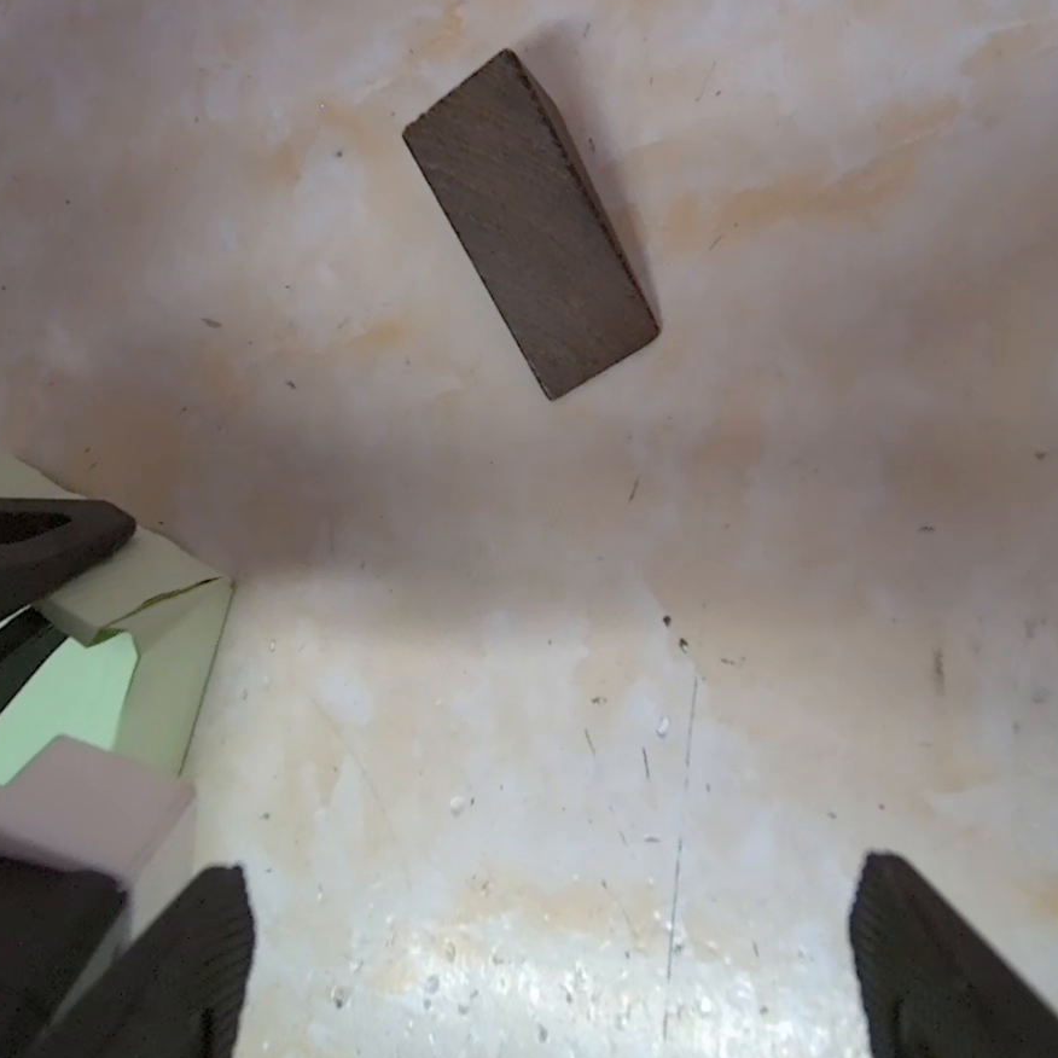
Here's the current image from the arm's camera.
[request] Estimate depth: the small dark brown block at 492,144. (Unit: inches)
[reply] 6.8 inches
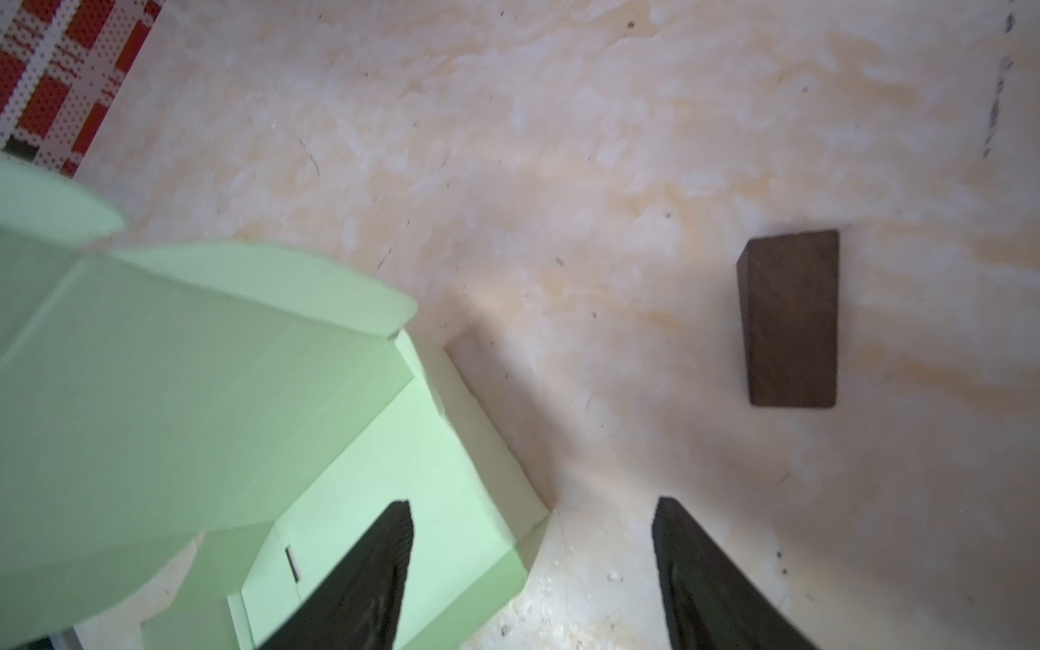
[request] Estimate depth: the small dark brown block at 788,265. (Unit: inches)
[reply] 5.5 inches
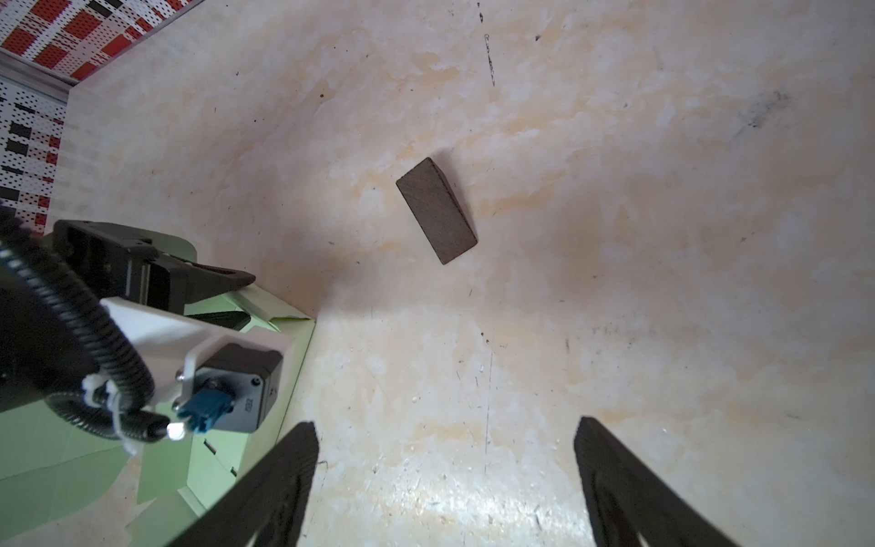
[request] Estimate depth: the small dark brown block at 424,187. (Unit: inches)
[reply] 8.3 inches
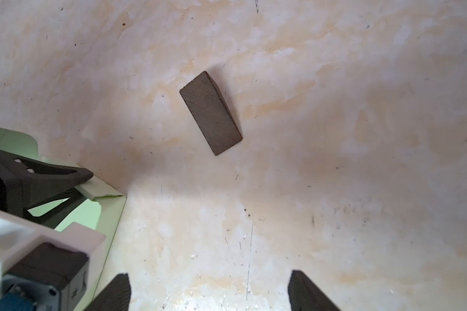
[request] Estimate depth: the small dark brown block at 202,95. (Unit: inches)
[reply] 7.4 inches
